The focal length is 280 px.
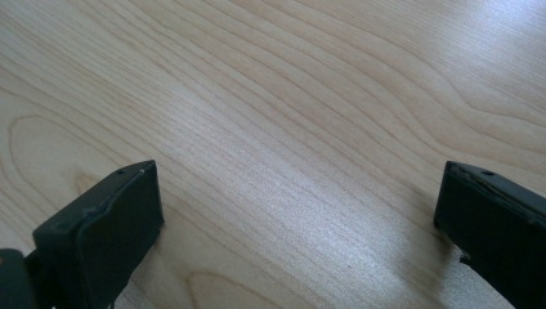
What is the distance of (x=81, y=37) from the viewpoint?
13.7 cm

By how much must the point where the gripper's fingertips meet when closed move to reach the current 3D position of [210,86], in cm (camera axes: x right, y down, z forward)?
(-3.6, -3.6, 1.0)

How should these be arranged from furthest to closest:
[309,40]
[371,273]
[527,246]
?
[309,40] → [371,273] → [527,246]

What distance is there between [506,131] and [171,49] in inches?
5.90

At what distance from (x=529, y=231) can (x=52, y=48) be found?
189mm

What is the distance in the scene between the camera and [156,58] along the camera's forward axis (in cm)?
13.1

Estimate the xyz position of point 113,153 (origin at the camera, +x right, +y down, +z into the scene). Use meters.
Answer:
(-0.062, 0.000, 0.108)

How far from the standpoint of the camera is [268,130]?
11.3 cm

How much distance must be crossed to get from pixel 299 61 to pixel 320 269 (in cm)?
8.9

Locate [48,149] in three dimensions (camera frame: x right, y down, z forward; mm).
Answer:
(-88, -2, 109)

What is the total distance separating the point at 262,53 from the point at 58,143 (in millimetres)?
93

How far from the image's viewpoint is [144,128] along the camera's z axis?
0.114 m

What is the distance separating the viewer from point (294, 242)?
94 mm

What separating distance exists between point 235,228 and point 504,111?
12.0cm

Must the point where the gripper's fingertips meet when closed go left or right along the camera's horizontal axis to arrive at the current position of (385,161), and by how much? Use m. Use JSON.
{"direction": "right", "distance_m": 0.034}

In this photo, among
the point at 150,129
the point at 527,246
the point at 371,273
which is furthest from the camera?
the point at 150,129

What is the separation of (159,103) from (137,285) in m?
0.070

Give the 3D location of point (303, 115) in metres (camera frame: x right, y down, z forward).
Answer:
(0.013, -0.016, 0.116)

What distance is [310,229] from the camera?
0.313 feet

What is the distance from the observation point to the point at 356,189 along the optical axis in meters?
0.102

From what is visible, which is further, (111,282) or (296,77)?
(296,77)

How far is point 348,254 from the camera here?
9.2cm

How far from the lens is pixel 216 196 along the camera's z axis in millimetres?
101

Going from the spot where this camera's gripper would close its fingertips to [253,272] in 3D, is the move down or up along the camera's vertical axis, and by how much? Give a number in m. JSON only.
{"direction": "down", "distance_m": 0.031}

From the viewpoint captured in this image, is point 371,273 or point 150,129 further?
point 150,129

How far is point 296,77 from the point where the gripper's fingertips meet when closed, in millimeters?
42
